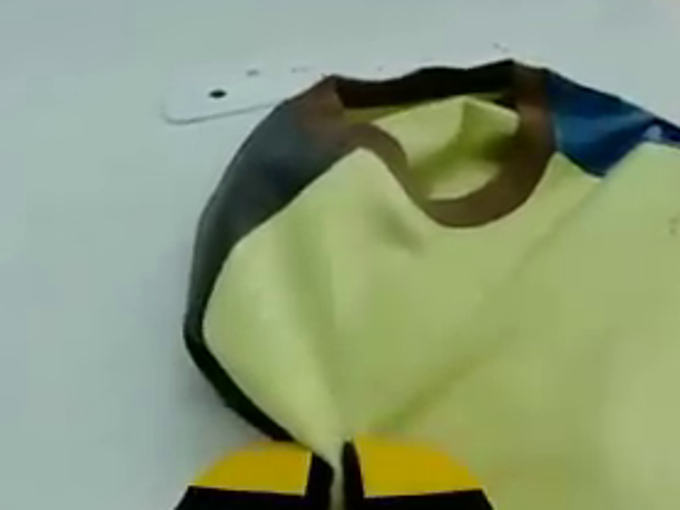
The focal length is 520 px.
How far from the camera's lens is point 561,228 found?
0.18 metres

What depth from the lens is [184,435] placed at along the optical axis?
13.0 centimetres

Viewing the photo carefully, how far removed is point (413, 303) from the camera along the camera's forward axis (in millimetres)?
145

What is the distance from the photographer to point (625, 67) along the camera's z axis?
0.38m

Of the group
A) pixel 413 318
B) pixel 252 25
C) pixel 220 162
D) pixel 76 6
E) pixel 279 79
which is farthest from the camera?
pixel 76 6

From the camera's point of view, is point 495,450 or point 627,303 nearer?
point 495,450

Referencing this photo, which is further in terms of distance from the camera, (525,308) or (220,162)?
(220,162)

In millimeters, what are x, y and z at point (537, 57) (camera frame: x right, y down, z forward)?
(157, -154, 367)

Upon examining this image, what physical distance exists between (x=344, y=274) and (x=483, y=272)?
49 millimetres

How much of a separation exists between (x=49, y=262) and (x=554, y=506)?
7.07 inches

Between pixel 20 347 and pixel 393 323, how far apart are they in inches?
4.65

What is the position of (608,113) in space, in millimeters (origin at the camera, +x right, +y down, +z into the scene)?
(132, -67, 224)

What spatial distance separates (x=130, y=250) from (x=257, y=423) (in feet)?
0.29

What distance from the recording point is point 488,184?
0.20 m

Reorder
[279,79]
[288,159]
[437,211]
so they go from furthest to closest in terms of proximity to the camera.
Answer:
1. [279,79]
2. [437,211]
3. [288,159]

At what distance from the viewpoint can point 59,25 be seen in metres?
0.37

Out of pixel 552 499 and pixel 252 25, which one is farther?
pixel 252 25

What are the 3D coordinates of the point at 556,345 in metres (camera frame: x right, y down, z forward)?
(0.060, 0.026, 0.133)

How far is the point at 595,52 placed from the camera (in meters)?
0.40

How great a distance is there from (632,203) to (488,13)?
1.133 feet

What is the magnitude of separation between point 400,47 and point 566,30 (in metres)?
0.21

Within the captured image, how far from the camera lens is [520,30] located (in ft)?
1.37

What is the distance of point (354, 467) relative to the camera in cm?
9.8
